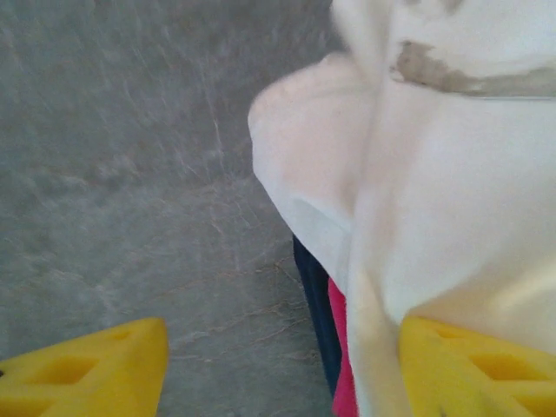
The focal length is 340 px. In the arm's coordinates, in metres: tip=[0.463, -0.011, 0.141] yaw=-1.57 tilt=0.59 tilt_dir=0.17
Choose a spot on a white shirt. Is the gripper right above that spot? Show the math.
White shirt: pixel (434, 174)
Where the gripper would land: (304, 287)
Offset right in the picture ≈ 0.040 m
Offset up in the picture ≈ 0.042 m
Picture right, in the arm's axes = (cos(yaw), sin(yaw)) = (cos(-1.57), sin(-1.57)) = (0.001, -1.000)
Picture up, in the arm's axes = (-sin(yaw), cos(yaw)) = (1.000, 0.001)
Move = offset right × picture right + offset up × picture up = 0.040 × (0.001, -1.000) + 0.042 × (1.000, 0.001) = (0.042, -0.040) m
Goal = tip + move = (0.463, -0.011) + (0.042, -0.040) = (0.505, -0.051) m
Distance to move = √(0.042² + (-0.040)²) = 0.058 m
Lined up (within 0.02 m)? 0.058 ≥ 0.02, so no
